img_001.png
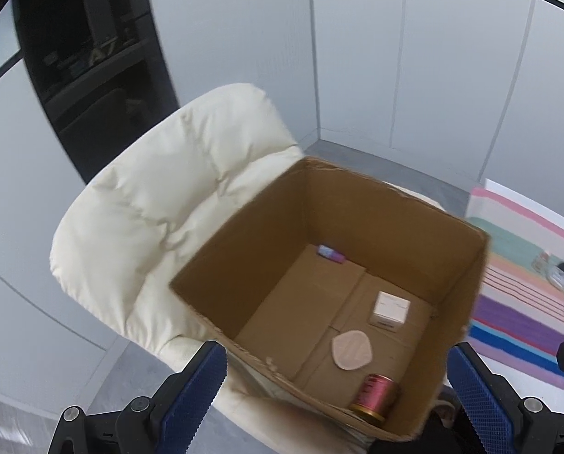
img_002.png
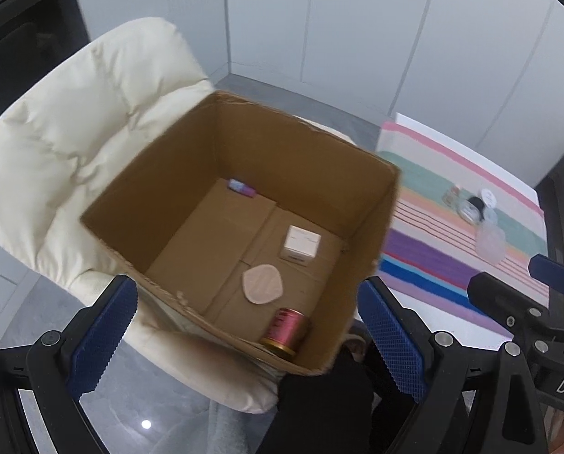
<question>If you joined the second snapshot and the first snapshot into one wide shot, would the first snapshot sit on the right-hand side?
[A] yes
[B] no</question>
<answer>B</answer>
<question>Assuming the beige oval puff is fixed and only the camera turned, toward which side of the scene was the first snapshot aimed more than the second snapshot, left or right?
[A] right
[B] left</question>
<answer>B</answer>
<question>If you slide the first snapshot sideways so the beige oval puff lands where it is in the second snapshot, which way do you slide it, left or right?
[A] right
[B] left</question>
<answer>B</answer>
